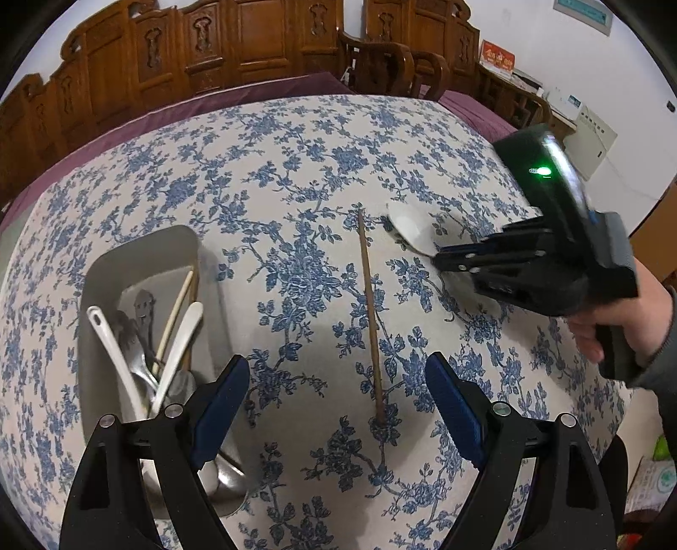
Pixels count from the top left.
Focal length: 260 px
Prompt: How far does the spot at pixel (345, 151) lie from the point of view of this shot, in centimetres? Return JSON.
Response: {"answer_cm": 33.7}

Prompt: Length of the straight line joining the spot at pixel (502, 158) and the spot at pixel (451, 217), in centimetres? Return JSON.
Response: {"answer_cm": 19.0}

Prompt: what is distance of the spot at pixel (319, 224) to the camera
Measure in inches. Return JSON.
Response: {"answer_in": 10.2}

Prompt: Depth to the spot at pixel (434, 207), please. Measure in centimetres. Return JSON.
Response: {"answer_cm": 29.5}

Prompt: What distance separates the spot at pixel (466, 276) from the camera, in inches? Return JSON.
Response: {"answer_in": 9.7}

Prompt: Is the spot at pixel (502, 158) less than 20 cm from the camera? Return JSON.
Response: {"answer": true}

